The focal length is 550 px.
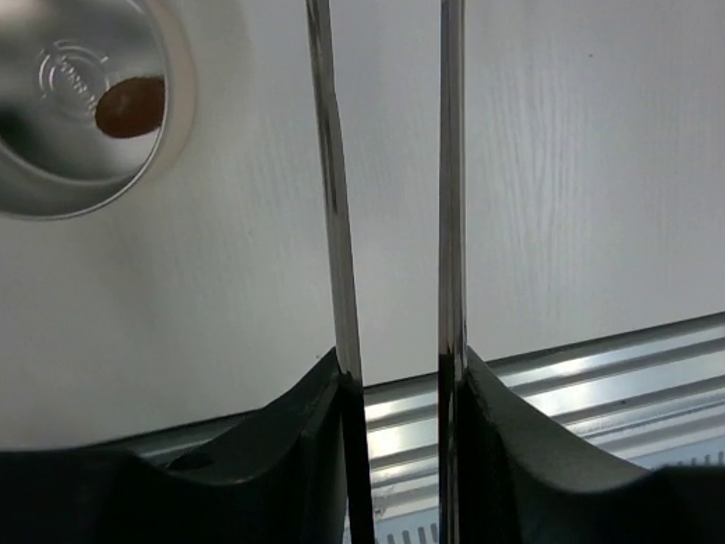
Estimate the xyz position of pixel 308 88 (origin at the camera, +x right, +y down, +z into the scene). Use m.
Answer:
(-0.028, -0.096, 0.291)

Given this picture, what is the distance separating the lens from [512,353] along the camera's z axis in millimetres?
345

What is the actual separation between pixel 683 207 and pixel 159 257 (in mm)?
315

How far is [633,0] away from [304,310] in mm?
253

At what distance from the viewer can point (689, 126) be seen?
12.33 inches

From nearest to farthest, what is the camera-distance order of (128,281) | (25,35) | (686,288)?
1. (25,35)
2. (128,281)
3. (686,288)

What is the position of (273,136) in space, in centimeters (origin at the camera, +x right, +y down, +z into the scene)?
(-4.7, -7.2, 29.7)

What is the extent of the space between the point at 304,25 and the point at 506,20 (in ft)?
0.351

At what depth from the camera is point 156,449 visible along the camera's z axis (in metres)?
0.342

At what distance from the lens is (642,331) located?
13.72 inches

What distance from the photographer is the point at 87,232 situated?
303mm

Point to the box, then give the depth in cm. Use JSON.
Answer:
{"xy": [23, 134], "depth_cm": 28.2}

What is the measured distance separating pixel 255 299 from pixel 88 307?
0.302ft

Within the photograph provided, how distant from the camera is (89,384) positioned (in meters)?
0.326

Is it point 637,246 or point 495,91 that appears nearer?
point 495,91

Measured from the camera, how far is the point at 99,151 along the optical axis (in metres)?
0.290

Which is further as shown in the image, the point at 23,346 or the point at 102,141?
the point at 23,346

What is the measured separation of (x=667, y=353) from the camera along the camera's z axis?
35.4 centimetres
